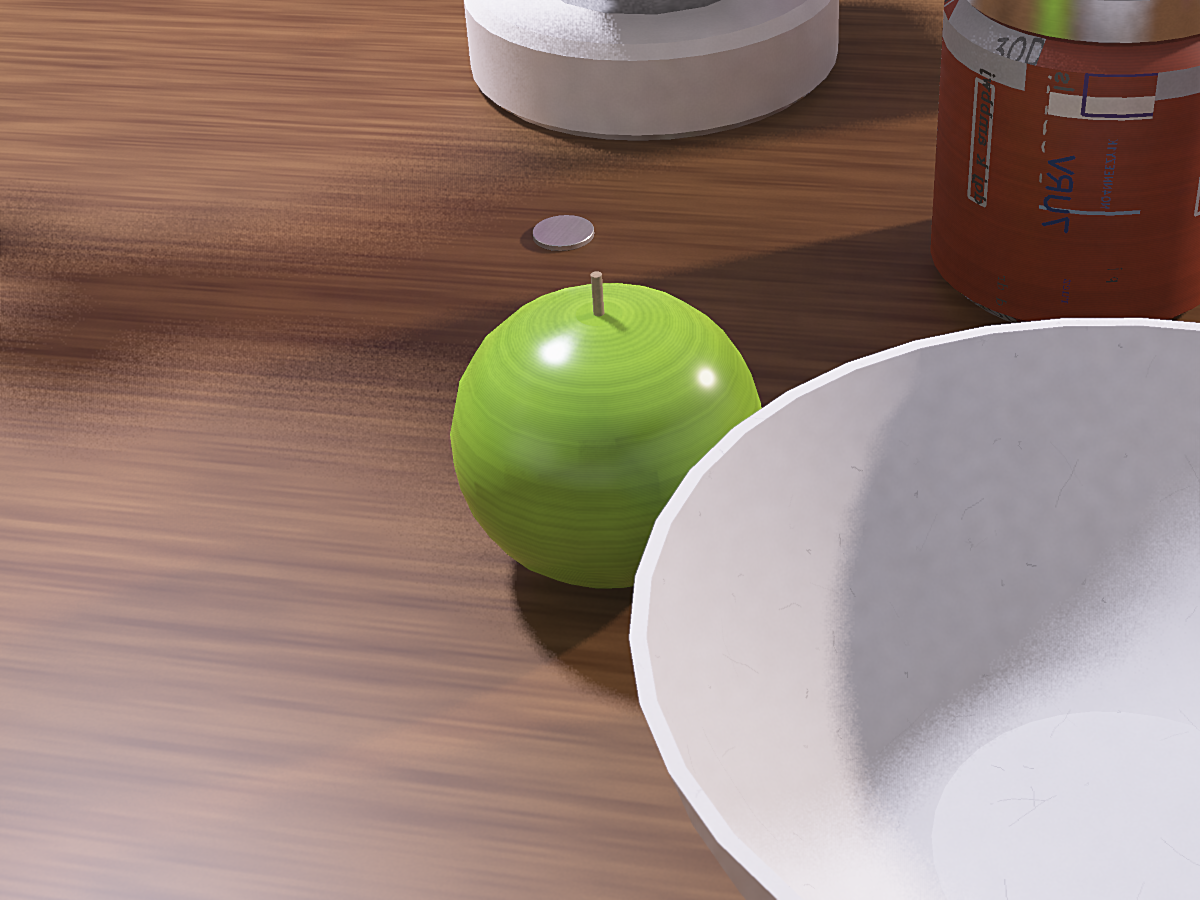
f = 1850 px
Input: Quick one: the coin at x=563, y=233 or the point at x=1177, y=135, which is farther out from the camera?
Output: coin at x=563, y=233
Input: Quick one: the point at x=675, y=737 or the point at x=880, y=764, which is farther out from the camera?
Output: point at x=880, y=764
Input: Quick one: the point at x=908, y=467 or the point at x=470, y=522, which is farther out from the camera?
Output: point at x=470, y=522
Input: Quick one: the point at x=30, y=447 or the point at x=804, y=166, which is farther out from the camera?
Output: point at x=804, y=166
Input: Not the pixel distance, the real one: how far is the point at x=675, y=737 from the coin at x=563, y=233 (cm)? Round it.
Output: 28
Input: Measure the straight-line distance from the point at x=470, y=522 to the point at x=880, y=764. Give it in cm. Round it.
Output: 13
